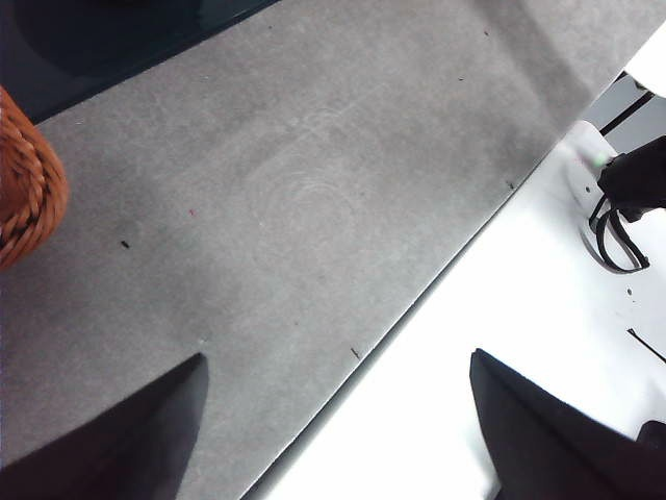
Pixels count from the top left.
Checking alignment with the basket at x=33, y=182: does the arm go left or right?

left

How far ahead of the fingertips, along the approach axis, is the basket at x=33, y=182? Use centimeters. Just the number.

9.8

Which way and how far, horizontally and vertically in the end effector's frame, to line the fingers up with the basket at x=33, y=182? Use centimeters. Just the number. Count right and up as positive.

(-13.4, 2.6)

